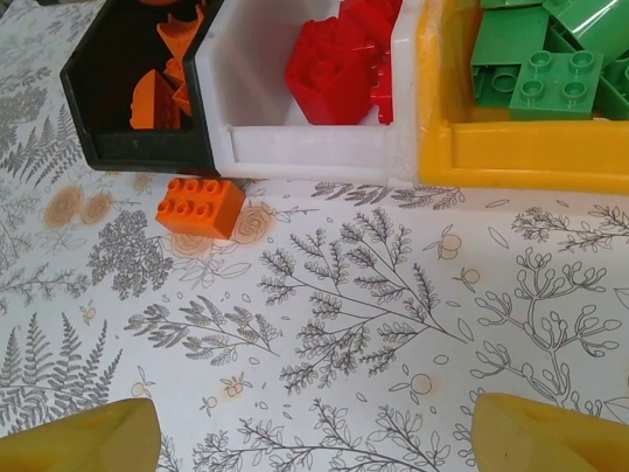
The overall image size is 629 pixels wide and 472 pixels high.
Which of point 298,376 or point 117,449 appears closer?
point 117,449

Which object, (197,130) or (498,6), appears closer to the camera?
(498,6)

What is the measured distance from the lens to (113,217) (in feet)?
1.103

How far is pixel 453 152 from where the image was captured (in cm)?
20.0

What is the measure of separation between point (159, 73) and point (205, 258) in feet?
0.559

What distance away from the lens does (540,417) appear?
79mm

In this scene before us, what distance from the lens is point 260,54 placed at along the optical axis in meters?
0.272

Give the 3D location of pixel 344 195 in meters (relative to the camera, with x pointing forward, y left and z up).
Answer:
(0.263, -0.017, 0.023)

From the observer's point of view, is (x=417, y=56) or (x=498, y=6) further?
(x=498, y=6)

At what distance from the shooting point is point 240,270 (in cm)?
26.7

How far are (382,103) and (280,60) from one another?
0.083 metres

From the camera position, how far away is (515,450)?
0.248 feet

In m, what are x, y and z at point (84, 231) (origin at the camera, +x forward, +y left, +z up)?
(0.342, 0.174, 0.003)

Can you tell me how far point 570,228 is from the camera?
0.675 ft

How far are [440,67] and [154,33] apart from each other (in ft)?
0.832

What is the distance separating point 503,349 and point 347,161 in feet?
0.368

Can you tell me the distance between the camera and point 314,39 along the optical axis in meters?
0.296

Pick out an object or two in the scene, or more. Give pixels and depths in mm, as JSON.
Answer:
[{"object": "white bin", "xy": [307, 151], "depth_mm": 236}, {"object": "yellow bin", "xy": [564, 157], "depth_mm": 183}, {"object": "black bin", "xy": [144, 151], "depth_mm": 294}]
